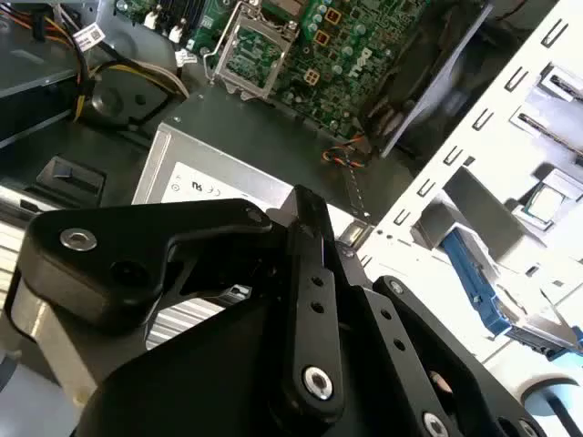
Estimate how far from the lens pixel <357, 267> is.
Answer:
Roughly 12.0 cm
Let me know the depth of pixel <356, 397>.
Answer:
Roughly 7.1 cm
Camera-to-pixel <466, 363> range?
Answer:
Roughly 8.8 cm
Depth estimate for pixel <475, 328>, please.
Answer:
Roughly 50.6 cm
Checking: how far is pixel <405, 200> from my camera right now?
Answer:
Roughly 20.5 cm
